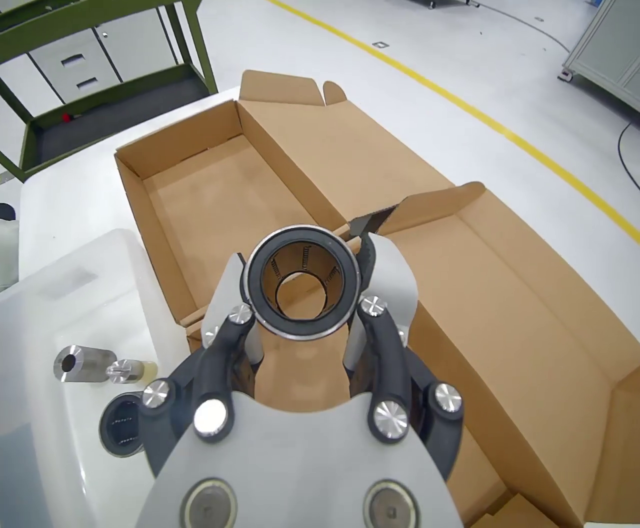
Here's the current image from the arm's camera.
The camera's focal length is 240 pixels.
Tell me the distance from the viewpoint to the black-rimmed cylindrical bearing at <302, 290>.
The black-rimmed cylindrical bearing at <302, 290> sits about 30 cm away.
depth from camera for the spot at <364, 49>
It's roughly 190 cm from the lens.
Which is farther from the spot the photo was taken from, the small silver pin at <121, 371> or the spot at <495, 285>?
The spot at <495, 285> is further away.
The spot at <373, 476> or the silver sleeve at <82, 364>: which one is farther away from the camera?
The silver sleeve at <82, 364> is farther.
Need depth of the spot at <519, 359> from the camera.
Somewhere near 23 cm.
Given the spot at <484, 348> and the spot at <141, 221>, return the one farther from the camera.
The more distant is the spot at <141, 221>.
